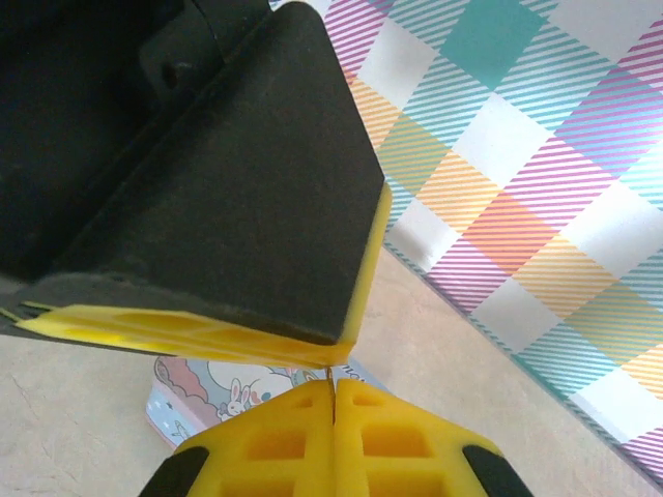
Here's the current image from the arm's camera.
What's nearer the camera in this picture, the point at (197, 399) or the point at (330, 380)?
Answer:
point at (330, 380)
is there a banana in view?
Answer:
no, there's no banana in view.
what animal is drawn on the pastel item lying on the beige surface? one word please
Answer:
bunny
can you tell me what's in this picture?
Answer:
yellow gripper fingers are next to a big black object with yellow edges, with a pastel cartoon-print item on a beige surface and a colourful checked pattern off to the side.
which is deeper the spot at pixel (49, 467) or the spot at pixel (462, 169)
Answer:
spot at pixel (462, 169)
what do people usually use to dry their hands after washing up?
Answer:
a towel
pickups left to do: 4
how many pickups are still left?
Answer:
there are 4 pickups left.
